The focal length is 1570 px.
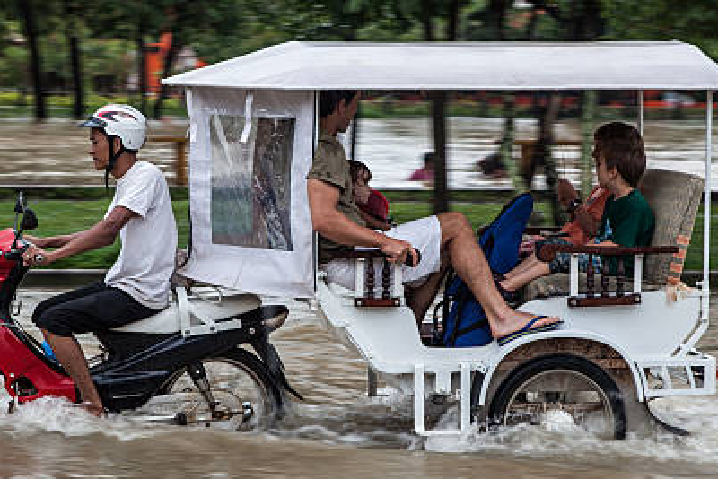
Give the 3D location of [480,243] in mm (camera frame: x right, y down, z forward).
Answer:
(603, 18, 7844)

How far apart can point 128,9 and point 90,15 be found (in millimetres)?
1269

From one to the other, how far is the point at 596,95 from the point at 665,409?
151 inches

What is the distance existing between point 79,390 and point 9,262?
69 centimetres

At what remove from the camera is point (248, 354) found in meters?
7.59

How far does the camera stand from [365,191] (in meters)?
7.63

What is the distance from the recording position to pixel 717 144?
33.7 m

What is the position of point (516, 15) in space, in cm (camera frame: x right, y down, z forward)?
(191, -273, 1921)

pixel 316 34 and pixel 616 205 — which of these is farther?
pixel 316 34

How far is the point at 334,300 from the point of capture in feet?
23.8

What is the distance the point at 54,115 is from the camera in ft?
135

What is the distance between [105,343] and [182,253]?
26.6 inches

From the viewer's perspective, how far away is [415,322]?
7305 mm

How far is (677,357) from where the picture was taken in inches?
293

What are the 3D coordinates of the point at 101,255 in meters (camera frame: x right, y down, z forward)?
(-2.24, 0.14, 13.56)

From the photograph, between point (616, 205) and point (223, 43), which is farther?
point (223, 43)

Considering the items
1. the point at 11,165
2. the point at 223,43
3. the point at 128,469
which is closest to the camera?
the point at 128,469

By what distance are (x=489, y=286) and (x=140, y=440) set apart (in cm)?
180

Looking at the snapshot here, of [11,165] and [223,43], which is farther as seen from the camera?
[223,43]

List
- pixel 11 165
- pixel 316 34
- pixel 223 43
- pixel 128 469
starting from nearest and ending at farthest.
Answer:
pixel 128 469
pixel 316 34
pixel 11 165
pixel 223 43

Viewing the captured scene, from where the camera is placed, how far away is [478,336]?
7.48 metres

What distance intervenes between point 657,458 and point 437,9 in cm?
767

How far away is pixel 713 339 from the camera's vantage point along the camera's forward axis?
10.8 meters
